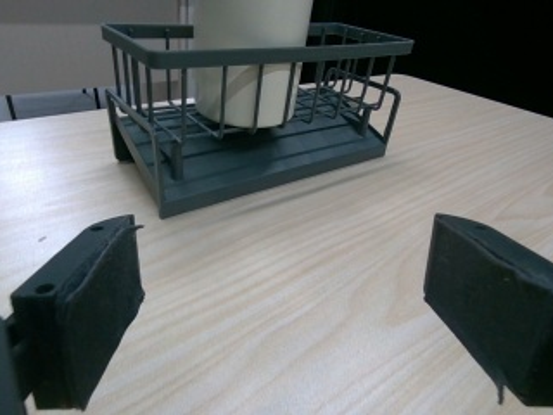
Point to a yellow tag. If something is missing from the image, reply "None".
None

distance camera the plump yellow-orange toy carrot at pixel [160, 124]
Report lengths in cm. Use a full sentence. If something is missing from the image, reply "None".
None

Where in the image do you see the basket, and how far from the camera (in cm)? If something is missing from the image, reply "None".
[251, 104], 25.5 cm

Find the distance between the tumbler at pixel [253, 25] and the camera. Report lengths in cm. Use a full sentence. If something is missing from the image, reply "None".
The scene depth at the tumbler at pixel [253, 25] is 22.9 cm.

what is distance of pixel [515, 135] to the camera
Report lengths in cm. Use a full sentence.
In this image, the depth of pixel [515, 135] is roughly 48.0 cm.

